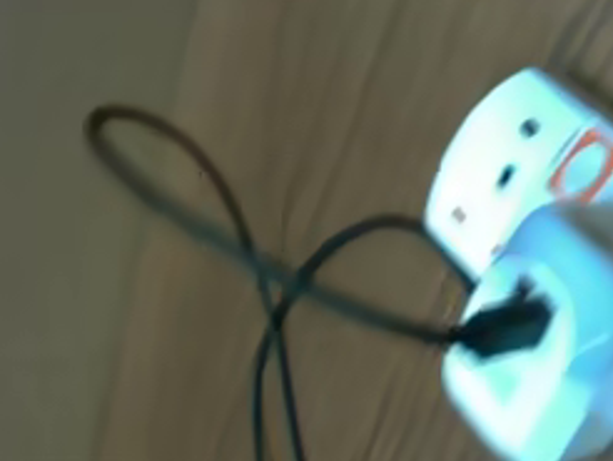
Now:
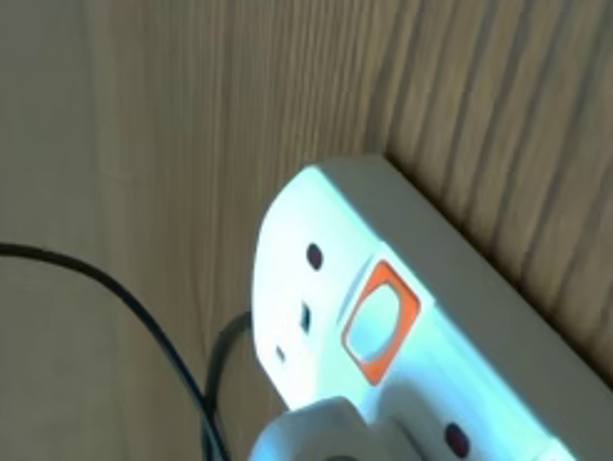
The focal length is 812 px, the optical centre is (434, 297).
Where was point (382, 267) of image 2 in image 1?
[592, 131]
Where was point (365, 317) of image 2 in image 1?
[576, 164]
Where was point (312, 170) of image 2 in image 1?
[527, 72]
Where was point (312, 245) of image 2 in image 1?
[529, 119]
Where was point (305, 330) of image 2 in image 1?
[501, 186]
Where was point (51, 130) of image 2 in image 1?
[135, 75]
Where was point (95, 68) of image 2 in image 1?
[197, 25]
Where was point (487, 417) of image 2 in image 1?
out of view
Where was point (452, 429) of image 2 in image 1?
out of view
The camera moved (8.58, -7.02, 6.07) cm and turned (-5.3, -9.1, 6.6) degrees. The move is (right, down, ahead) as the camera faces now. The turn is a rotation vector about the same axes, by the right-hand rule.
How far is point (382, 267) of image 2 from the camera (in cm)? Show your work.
Match in image 1: (592, 131)
Lens distortion: small
With the camera's turn undone = (592, 131) rotated by (5.3, 9.1, -6.6) degrees = (711, 16)
Parallax in x = 711 − 382 = 329 px
Pixels from centre = 711 − 434 = 277 px
Depth = (focal length × move right − pixels from centre × move ahead) ÷ parallax = (812 × 8.58 − 277 × 6.07) ÷ 329 = (6966.96 − 1681.39) ÷ 329 = 5285.57 ÷ 329 = 16.1 cm
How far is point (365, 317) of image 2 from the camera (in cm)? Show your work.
Match in image 1: (576, 164)
Lens distortion: small
With the camera's turn undone = (576, 164) rotated by (5.3, 9.1, -6.6) degrees = (696, 54)
Parallax in x = 696 − 365 = 331 px
Pixels from centre = 696 − 434 = 262 px
Depth = (focal length × move right − pixels from centre × move ahead) ÷ parallax = (812 × 8.58 − 262 × 6.07) ÷ 331 = (6966.96 − 1590.34) ÷ 331 = 5376.62 ÷ 331 = 16.2 cm
